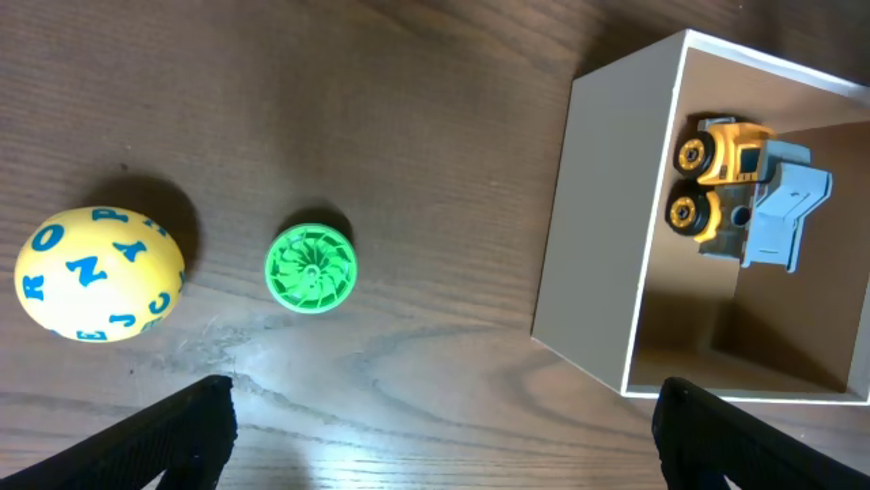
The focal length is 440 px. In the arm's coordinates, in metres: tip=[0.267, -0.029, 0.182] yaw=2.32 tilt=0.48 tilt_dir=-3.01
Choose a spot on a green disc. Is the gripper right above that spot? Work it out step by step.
Green disc: at (311, 267)
Where the gripper would land: (352, 283)
Offset right in the image ≈ -0.022 m
Offset up in the image ≈ 0.010 m
Image right, in the arm's axes = (cos(yaw), sin(yaw)) = (cos(2.32), sin(2.32)) = (-0.681, 0.732)
Image up, in the arm's axes = (-sin(yaw), cos(yaw)) = (-0.732, -0.681)
Move = offset right × image right + offset up × image up = -0.022 × (-0.681, 0.732) + 0.010 × (-0.732, -0.681) = (0.008, -0.023) m
Goal = tip + move = (0.267, -0.029) + (0.008, -0.023) = (0.275, -0.052) m
Distance to move = √(0.008² + (-0.023)²) = 0.024 m
Lined up (within 0.02 m)? 0.024 ≥ 0.02, so no
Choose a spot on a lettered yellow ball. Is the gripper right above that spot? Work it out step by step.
Lettered yellow ball: at (99, 272)
Where the gripper would land: (352, 283)
Offset right in the image ≈ -0.112 m
Offset up in the image ≈ 0.014 m
Image right, in the arm's axes = (cos(yaw), sin(yaw)) = (cos(2.32), sin(2.32)) = (-0.681, 0.732)
Image up, in the arm's axes = (-sin(yaw), cos(yaw)) = (-0.732, -0.681)
Move = offset right × image right + offset up × image up = -0.112 × (-0.681, 0.732) + 0.014 × (-0.732, -0.681) = (0.066, -0.092) m
Goal = tip + move = (0.267, -0.029) + (0.066, -0.092) = (0.333, -0.121) m
Distance to move = √(0.066² + (-0.092)²) = 0.113 m
Lined up (within 0.02 m)? 0.113 ≥ 0.02, so no
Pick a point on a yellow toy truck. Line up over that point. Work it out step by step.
Yellow toy truck: at (742, 191)
Where the gripper would land: (352, 283)
Offset right in the image ≈ 0.255 m
Offset up in the image ≈ 0.059 m
Image right, in the arm's axes = (cos(yaw), sin(yaw)) = (cos(2.32), sin(2.32)) = (-0.681, 0.732)
Image up, in the arm's axes = (-sin(yaw), cos(yaw)) = (-0.732, -0.681)
Move = offset right × image right + offset up × image up = 0.255 × (-0.681, 0.732) + 0.059 × (-0.732, -0.681) = (-0.217, 0.146) m
Goal = tip + move = (0.267, -0.029) + (-0.217, 0.146) = (0.050, 0.117) m
Distance to move = √((-0.217)² + 0.146²) = 0.262 m
Lined up already (within 0.02 m)? 0.262 ≥ 0.02, so no
